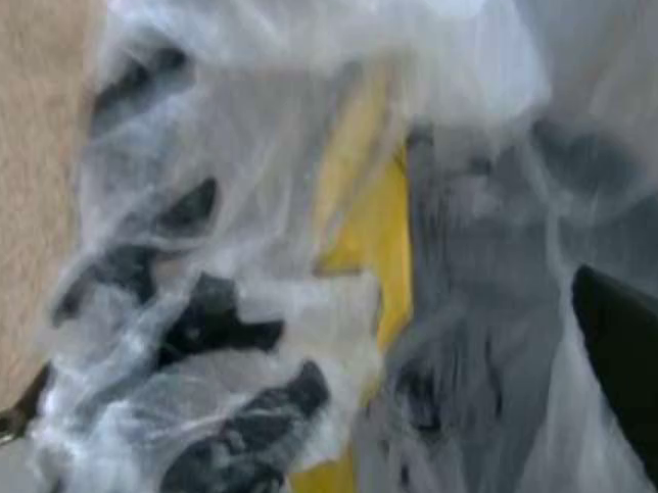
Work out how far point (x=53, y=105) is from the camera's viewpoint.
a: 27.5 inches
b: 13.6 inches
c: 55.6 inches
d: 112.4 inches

b

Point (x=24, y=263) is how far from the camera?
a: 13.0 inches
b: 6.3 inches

a

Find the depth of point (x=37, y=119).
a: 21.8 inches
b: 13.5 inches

b

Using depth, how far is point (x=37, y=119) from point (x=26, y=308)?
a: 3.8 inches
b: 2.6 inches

a

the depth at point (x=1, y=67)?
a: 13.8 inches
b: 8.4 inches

a

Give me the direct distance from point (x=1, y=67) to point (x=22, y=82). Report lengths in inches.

0.7 inches

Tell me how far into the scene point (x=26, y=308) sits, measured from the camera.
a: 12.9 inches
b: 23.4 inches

a

